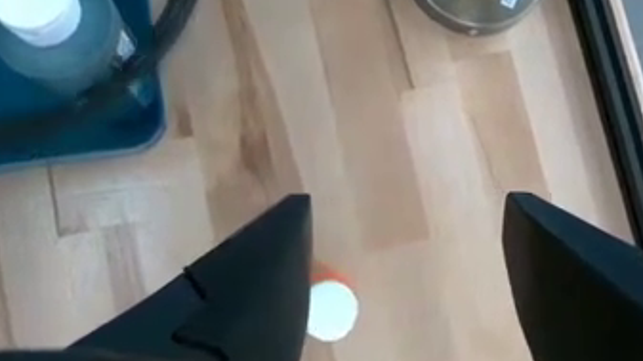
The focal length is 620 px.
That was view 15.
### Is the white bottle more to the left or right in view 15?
left

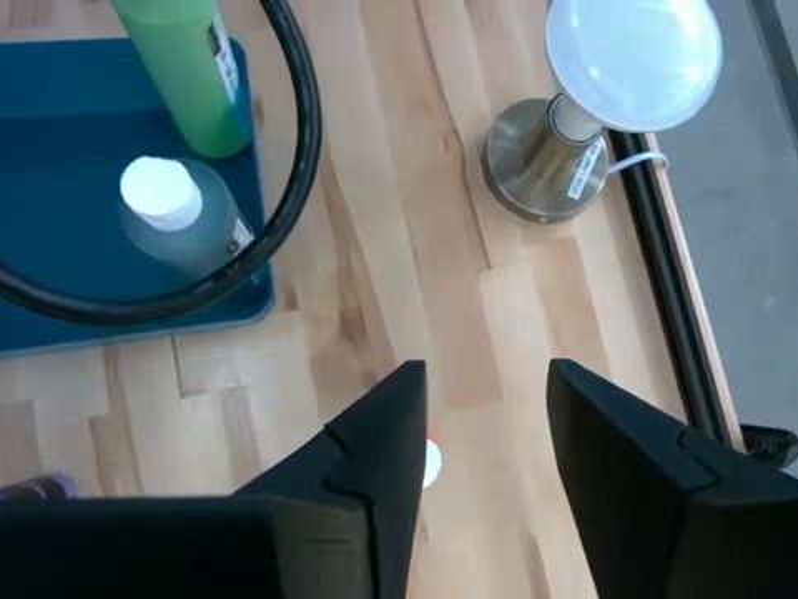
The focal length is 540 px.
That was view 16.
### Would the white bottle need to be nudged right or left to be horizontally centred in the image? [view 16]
right

